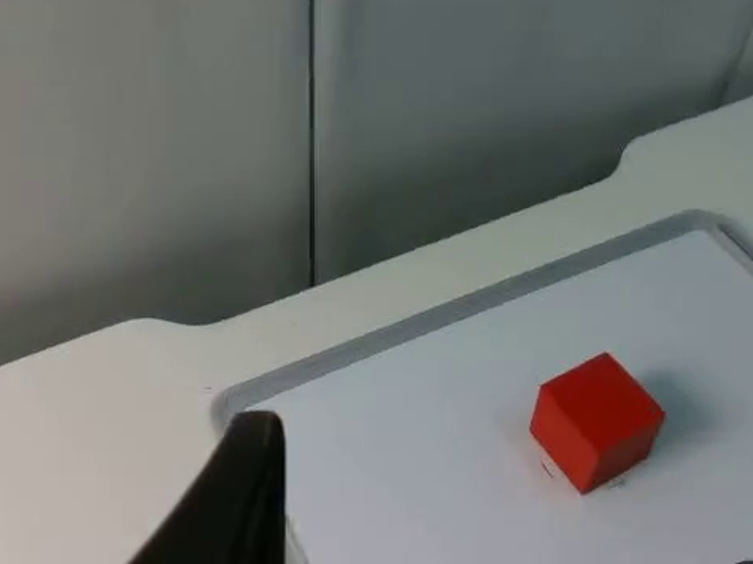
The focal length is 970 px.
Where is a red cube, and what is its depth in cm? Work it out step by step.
Location: (596, 421)
Opposite edges: (549, 456), (639, 385)
Span in the image = √((639 − 549)² + (456 − 385)²) = 115 px
Real span ≈ 6.6 cm
Depth = focal length × real span ÷ span in the image = 970 × 6.6 ÷ 115 = 55.7 cm
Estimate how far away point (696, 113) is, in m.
0.862
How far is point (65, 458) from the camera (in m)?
0.585
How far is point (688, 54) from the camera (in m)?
0.802
